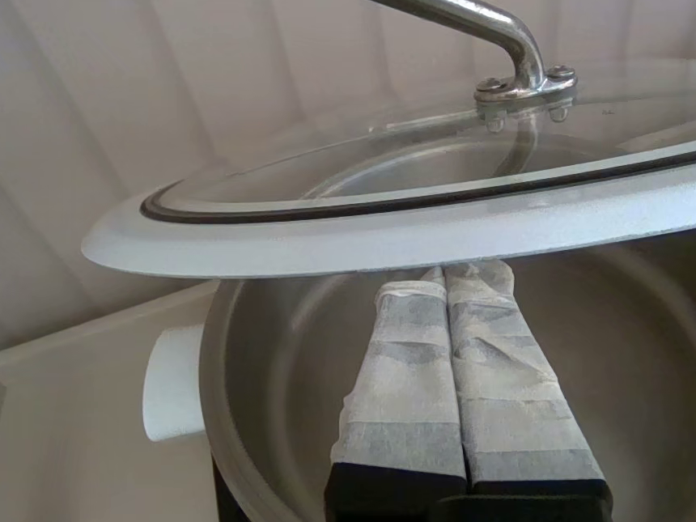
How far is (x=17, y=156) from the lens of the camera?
16.87 inches

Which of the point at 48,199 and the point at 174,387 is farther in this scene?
the point at 48,199

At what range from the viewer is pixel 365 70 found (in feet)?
1.461

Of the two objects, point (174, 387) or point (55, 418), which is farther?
point (55, 418)

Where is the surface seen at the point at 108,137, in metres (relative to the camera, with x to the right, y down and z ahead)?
(-0.186, -0.096, 0.434)

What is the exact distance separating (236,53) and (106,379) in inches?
10.71

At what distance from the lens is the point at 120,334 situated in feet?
1.522

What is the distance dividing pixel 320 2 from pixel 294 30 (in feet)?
0.093

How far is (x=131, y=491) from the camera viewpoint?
352 mm

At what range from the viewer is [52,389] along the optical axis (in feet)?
1.429

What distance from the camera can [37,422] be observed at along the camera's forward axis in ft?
1.362

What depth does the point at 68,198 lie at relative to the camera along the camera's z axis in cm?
45.4

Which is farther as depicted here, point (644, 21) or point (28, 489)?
point (644, 21)

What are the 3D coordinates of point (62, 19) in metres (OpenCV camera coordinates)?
(-0.194, -0.165, 0.383)

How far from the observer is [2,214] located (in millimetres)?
451

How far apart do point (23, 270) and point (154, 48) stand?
227 mm

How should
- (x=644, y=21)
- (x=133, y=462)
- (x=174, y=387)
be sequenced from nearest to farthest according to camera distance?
(x=174, y=387)
(x=133, y=462)
(x=644, y=21)

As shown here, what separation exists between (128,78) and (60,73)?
0.044 meters

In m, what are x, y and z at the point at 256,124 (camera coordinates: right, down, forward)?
(-0.075, -0.113, 0.452)

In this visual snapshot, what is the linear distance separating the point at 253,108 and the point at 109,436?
0.271m

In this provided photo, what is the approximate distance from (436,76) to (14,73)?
0.318m

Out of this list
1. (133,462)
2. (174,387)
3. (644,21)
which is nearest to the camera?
(174,387)

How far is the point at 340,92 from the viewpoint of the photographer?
1.484 ft
